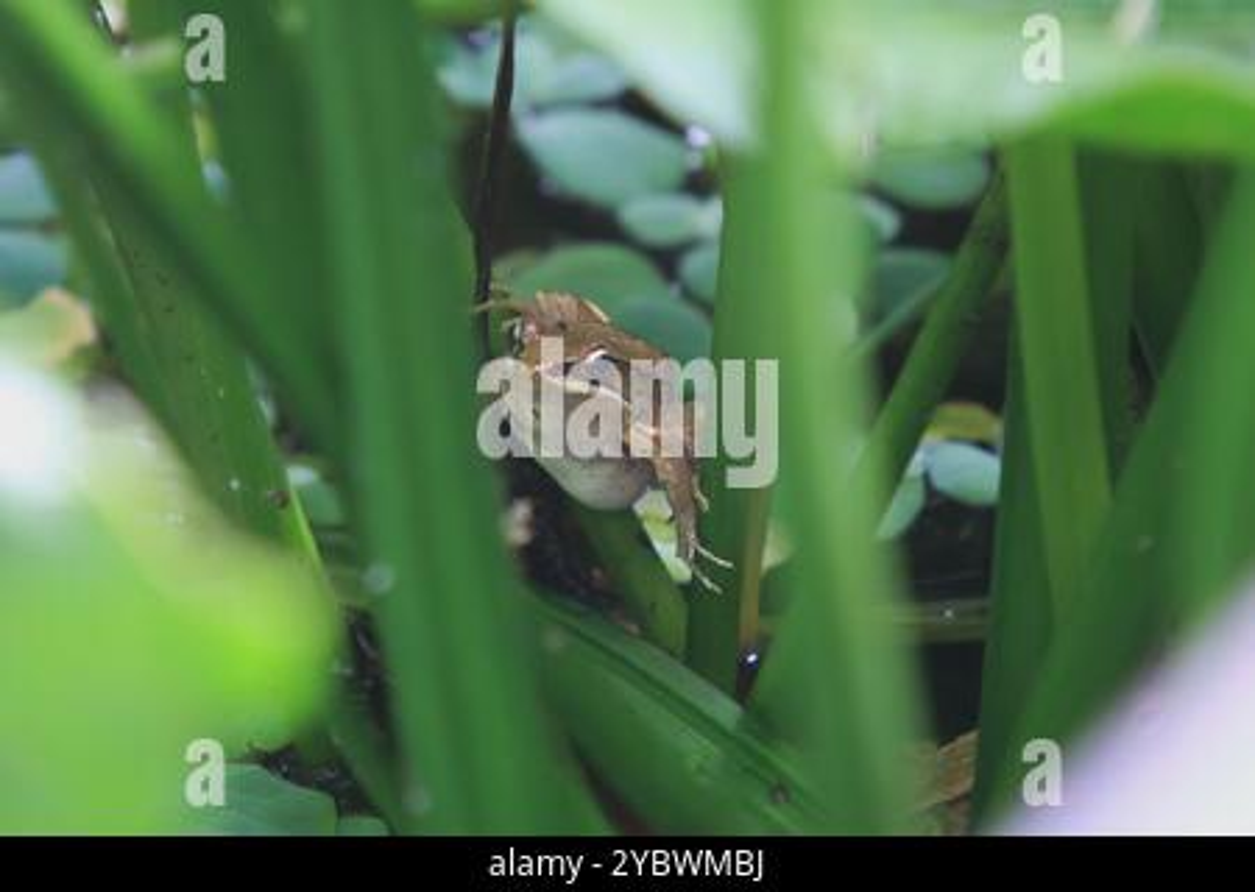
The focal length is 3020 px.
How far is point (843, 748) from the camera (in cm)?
29.4
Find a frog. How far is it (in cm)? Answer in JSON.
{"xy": [575, 388], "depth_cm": 43.8}
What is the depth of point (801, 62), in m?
0.276
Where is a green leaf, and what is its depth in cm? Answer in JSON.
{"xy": [667, 734], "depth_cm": 39.2}
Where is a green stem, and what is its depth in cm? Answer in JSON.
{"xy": [941, 338], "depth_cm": 42.9}
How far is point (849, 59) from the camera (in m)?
0.282
